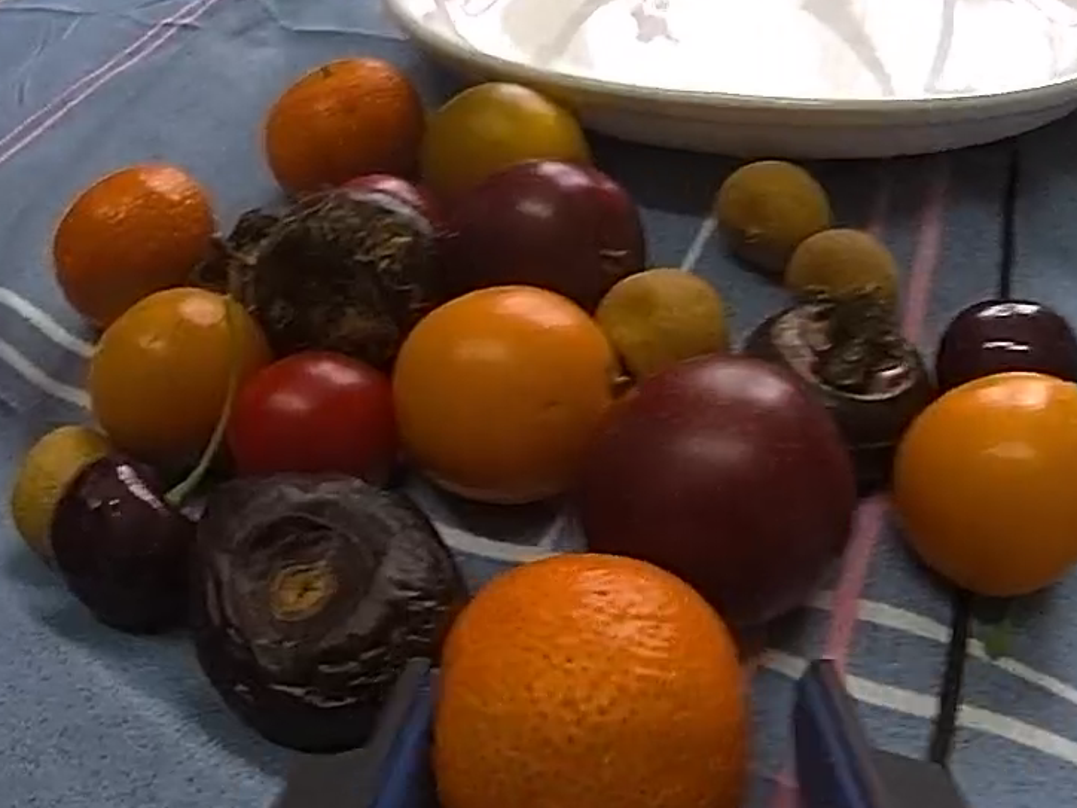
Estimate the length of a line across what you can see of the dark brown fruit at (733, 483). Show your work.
Real size ≈ 3.9 cm
Endpoints: (609, 418), (843, 541)
Size in pixels = √((843 - 609)² + (541 - 418)²) = 264 px
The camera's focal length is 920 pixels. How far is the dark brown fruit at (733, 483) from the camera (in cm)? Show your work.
Depth = focal length · real size / size in pixels = 920 · 3.9 / 264 = 13.6 cm
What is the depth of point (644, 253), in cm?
18.2
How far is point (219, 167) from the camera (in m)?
0.25
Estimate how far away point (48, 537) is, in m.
0.14
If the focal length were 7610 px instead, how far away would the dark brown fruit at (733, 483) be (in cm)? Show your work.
Depth = focal length · real size / size in pixels = 7610 · 3.9 / 264 = 112.4 cm
